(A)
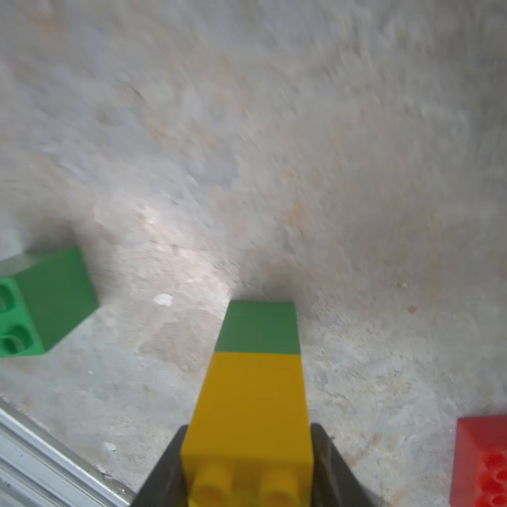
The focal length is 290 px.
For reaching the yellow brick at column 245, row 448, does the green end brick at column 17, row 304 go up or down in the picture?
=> Down.
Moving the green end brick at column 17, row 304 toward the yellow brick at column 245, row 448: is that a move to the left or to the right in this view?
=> Right.
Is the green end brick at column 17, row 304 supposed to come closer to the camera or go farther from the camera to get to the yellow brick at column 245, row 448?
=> Closer.
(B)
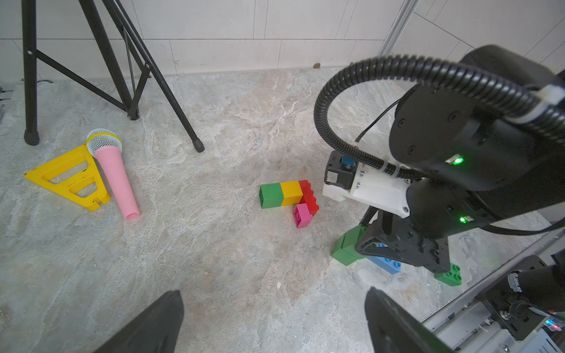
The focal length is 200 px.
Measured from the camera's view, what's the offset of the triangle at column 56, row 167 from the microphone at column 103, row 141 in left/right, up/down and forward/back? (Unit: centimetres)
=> Left by 7.6 centimeters, down by 4.1 centimeters, back by 0.5 centimeters.
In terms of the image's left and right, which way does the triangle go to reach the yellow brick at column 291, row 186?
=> Right.
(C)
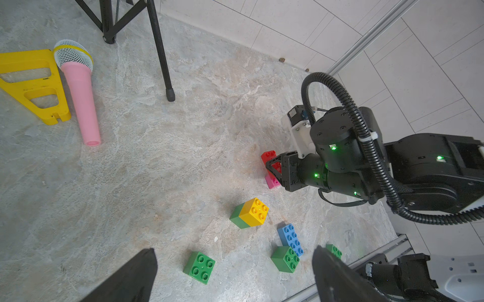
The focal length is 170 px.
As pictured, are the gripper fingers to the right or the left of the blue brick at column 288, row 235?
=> Left.
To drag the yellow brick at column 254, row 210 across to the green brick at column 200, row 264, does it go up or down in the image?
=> Down.
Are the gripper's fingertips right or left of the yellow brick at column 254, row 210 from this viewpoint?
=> Left.
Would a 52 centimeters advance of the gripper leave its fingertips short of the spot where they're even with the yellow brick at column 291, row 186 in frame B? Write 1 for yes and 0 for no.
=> 0
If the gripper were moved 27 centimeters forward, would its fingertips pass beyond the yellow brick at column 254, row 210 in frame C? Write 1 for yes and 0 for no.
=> 1
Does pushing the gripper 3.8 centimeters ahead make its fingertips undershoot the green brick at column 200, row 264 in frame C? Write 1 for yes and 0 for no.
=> 1
